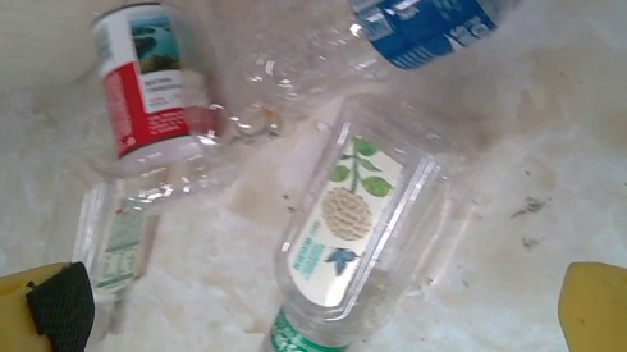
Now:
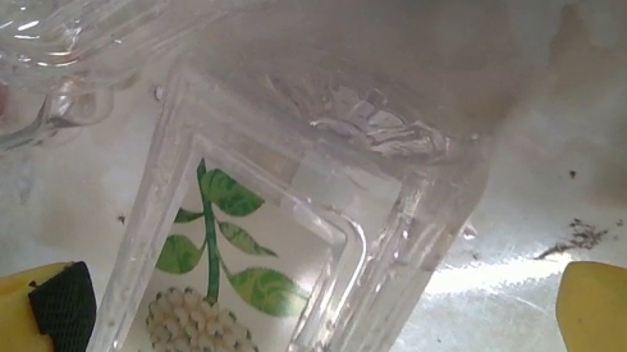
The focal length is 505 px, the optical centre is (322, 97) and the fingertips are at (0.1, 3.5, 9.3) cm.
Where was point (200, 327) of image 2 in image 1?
[345, 204]
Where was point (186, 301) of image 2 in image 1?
[341, 193]
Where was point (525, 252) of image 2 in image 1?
[505, 214]
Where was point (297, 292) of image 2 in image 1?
[388, 186]
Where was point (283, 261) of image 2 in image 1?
[383, 173]
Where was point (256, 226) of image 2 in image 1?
[374, 159]
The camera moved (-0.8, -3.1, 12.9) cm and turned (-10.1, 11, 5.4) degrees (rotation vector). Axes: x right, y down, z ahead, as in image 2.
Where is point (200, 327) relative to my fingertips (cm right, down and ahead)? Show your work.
Same point in image 1: (345, 204)
Lens distortion: small
Corrected for the turn = (345, 204) rotated by (10.1, -11, -5.4) degrees = (254, 116)
Shift in y = 116 - 327 = -211 px
Pixels from centre = 116 - 97 = 19 px
Depth = (focal length · move down - pixels from centre · move ahead) / shift = (505 · (-3.1) - 19 · 12.9) / (-211) = (-1565.5 - 245.1) / (-211) = -1810.6 / (-211) = 8.6 cm
Right of the camera = (x - centre x) · depth / focal length = (200 - 322) · 8.6 / 505 = -2.1 cm
Down from the camera = (y - centre y) · depth / focal length = (327 - 97) · 8.6 / 505 = 3.9 cm
Offset = (right, down, depth) - fingertips = (-2.1, 3.9, 8.6) - (0.1, 3.5, 9.3) = (-2.2, 0.4, -0.7) cm
Is that point where the fingertips would close? maybe
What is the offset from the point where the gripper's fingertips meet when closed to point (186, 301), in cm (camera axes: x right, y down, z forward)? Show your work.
Same point in image 1: (341, 193)
Lens distortion: small
Corrected for the turn = (341, 193) rotated by (10.1, -11, -5.4) degrees = (249, 106)
Shift in y = 106 - 301 = -195 px
Pixels from centre = 106 - 97 = 9 px
Depth = (focal length · move down - pixels from centre · move ahead) / shift = (505 · (-3.1) - 9 · 12.9) / (-195) = (-1565.5 - 116.1) / (-195) = -1681.6 / (-195) = 8.6 cm
Right of the camera = (x - centre x) · depth / focal length = (186 - 322) · 8.6 / 505 = -2.3 cm
Down from the camera = (y - centre y) · depth / focal length = (301 - 97) · 8.6 / 505 = 3.5 cm
Offset = (right, down, depth) - fingertips = (-2.3, 3.5, 8.6) - (0.1, 3.5, 9.3) = (-2.4, 0.0, -0.7) cm
Is that point where the fingertips would close? maybe
